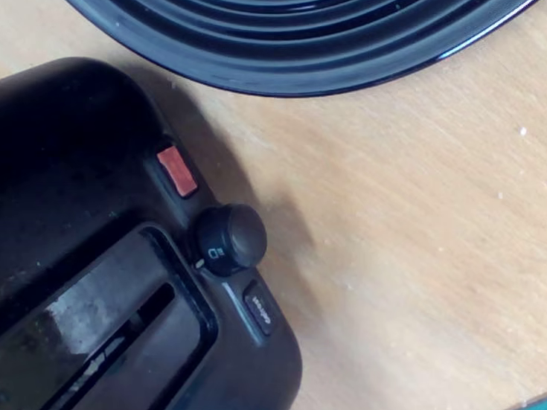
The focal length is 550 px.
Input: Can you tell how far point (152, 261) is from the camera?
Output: 10.3 in
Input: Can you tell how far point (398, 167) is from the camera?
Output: 11.5 in
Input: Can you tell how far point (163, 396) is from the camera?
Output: 9.6 in
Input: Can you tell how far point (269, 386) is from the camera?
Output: 11.9 in
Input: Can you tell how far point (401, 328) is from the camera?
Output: 13.4 in
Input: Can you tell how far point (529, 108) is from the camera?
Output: 10.1 in
